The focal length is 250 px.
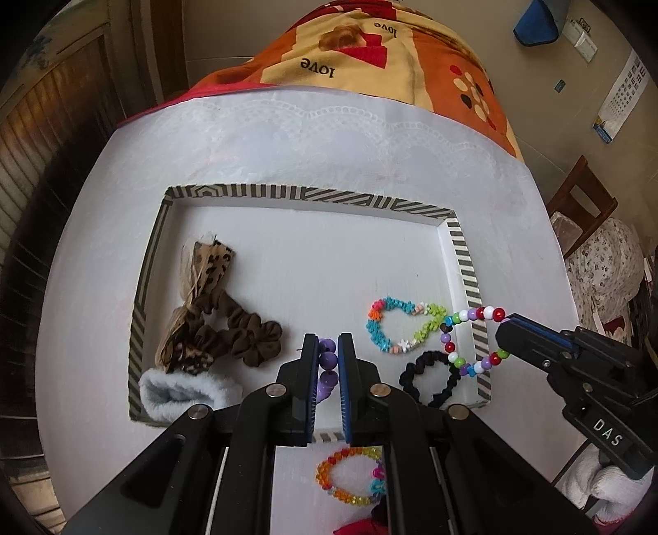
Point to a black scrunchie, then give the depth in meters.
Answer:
[430, 377], 0.229 meters

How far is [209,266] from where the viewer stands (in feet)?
0.657

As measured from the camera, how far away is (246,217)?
10.04 inches

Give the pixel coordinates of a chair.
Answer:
[584, 206]

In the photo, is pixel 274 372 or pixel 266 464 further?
pixel 274 372

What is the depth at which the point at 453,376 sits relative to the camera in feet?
0.716

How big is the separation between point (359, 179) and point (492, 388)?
11.98 inches

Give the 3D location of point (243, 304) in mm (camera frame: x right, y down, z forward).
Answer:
(-79, 26, 222)

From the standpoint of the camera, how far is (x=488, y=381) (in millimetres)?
202

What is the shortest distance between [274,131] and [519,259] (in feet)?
1.355

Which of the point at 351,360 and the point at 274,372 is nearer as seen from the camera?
the point at 351,360

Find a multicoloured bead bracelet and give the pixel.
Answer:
[473,342]

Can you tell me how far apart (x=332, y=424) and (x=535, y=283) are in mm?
388

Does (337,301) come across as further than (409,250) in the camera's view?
No

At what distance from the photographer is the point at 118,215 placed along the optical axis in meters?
0.223

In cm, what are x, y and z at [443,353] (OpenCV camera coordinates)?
(11.7, 7.9, 23.2)

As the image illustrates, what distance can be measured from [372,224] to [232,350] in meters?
0.200

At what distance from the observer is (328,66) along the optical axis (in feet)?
0.942

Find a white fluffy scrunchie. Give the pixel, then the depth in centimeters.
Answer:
[181, 393], 14.9 centimeters

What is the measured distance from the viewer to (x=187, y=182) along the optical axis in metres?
0.254

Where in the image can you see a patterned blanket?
[370,54]

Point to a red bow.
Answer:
[358, 527]

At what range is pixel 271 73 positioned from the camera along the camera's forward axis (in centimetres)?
26.6
